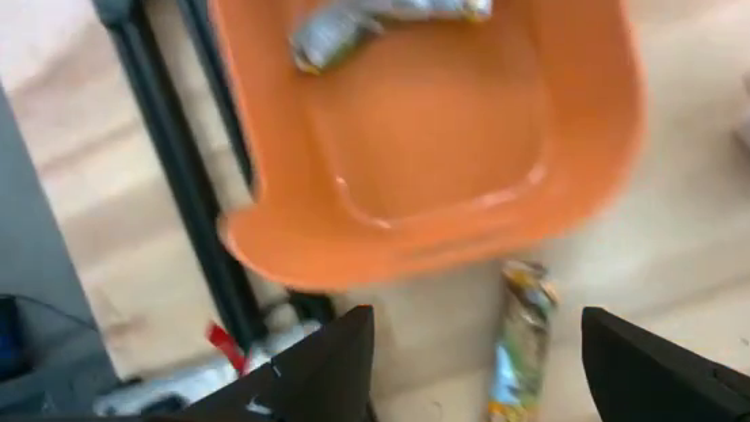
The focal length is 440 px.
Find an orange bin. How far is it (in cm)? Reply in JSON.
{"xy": [434, 136], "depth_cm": 29.2}
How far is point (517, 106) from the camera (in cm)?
28.3
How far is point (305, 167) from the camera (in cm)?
27.0
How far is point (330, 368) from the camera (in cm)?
7.3
